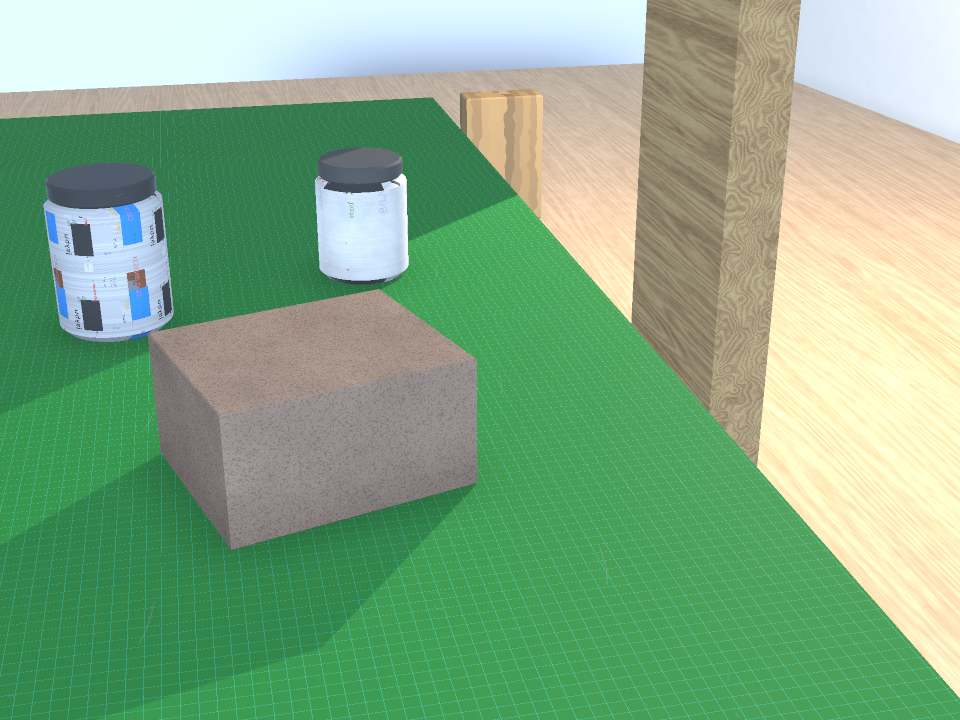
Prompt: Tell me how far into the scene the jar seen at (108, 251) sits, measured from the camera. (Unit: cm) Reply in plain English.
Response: From where the picture was taken, the jar seen at (108, 251) is about 99.8 centimeters away.

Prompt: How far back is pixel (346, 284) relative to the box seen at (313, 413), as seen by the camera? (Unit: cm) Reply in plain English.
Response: Compared with the box seen at (313, 413), pixel (346, 284) is farther from the lens by 40.6 centimeters.

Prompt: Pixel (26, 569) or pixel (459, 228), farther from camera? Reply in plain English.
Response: Of pixel (26, 569) and pixel (459, 228), the one with the larger depth is pixel (459, 228).

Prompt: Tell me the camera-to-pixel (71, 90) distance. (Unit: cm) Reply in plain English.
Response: The camera is separated from pixel (71, 90) by 511.0 centimeters.

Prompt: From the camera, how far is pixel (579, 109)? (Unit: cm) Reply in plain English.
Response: The camera sees pixel (579, 109) at a depth of 479.9 centimeters.

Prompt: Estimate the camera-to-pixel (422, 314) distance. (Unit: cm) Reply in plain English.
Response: The distance between the lens and pixel (422, 314) is 108.6 centimeters.

